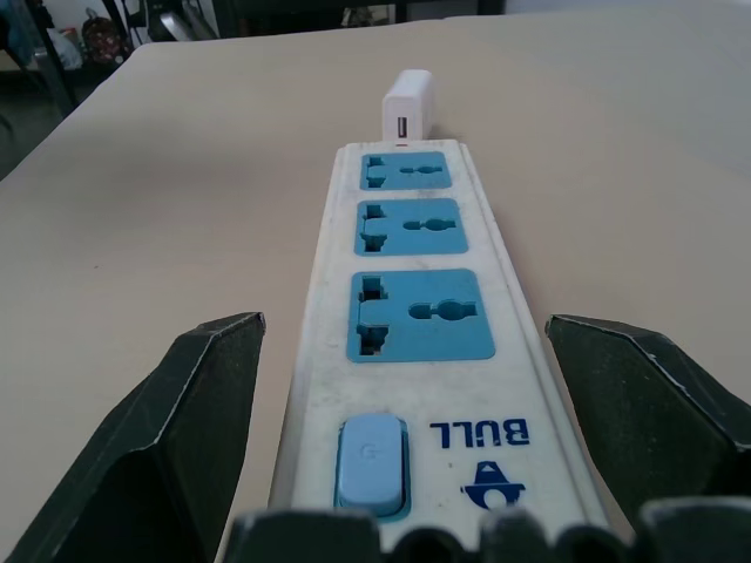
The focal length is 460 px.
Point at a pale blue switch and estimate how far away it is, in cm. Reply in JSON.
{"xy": [371, 456], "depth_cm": 7.8}
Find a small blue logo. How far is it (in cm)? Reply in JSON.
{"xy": [488, 477], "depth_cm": 7.6}
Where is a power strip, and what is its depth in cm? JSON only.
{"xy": [426, 419], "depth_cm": 8.5}
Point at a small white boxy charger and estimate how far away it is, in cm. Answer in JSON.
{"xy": [411, 99], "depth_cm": 24.2}
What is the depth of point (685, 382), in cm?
6.5
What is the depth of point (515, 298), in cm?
11.3
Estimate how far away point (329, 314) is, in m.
0.111
